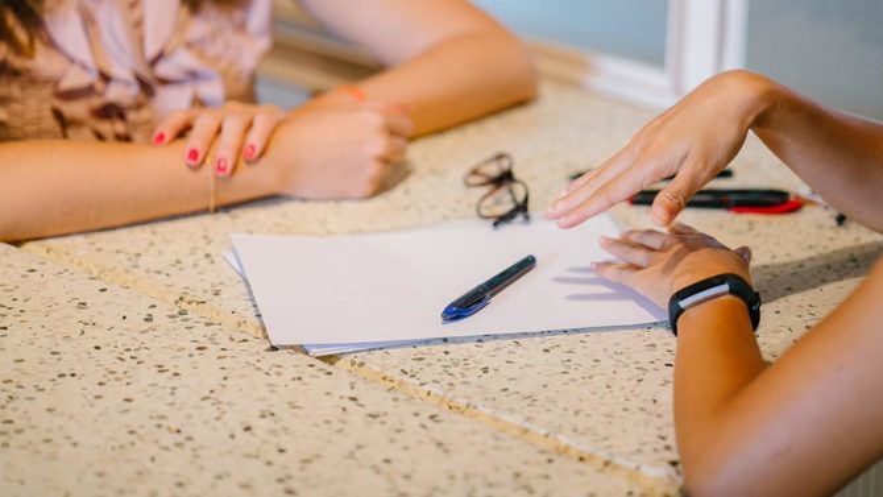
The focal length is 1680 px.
Operator: Along whichever side is longest, how long is the stack of white paper? Use m. Round it.
Robot: 0.3 meters
Operator: Please give distance of the stack of white paper at (430, 280) from the black pen at (733, 199). Use m. Round it.
Robot: 0.3 meters
Operator: What is the distance between the camera and the stack of white paper? Use m. Round it.
Robot: 1.3 meters
